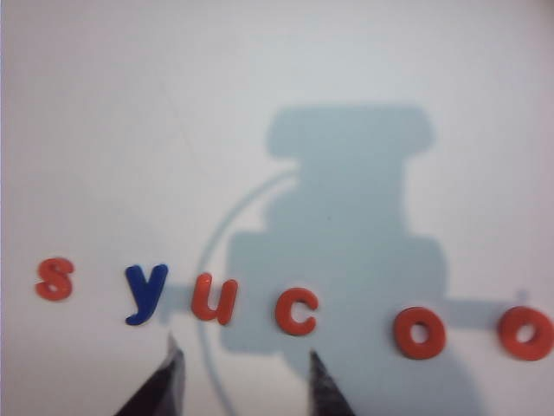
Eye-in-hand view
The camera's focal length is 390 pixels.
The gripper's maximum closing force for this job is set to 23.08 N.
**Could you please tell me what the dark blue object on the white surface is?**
It is a letter y.

**Kindly provide the distance between the surface at x=249, y=328 and the surface at x=67, y=83.**
18.2 cm

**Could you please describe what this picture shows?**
Several red letters and one blue letter are spread in a rough row on a plain white surface, with a large shadow cast over it and dark gripper fingertips at the bottom edge.

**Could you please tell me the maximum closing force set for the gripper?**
The maximum closing force is set to 23.08 N.

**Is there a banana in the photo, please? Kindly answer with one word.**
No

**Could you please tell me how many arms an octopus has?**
An octopus has eight arms.

**Can you tell how far the point at x=260, y=104 is from the camera?**
It's about 22.4 cm away.

**What depth does the camera see the surface at x=83, y=391 at?**
22.3 cm.

